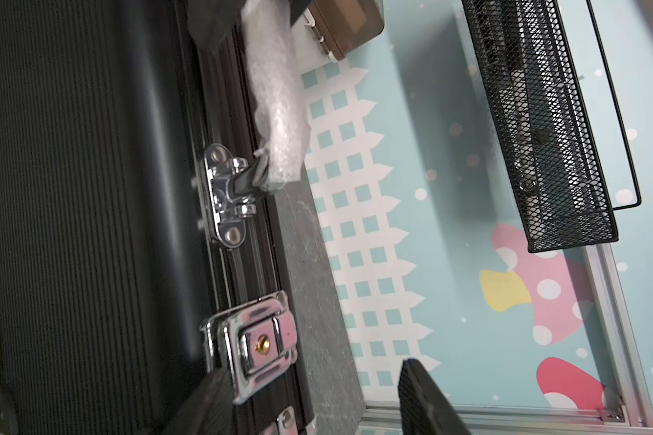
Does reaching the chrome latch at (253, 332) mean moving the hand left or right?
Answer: left
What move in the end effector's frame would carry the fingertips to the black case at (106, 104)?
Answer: 7.9 centimetres to the left / 6.5 centimetres up / 6.5 centimetres forward
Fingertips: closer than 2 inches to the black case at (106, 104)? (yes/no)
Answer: no
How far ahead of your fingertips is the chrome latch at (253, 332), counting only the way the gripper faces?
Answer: 2.2 centimetres
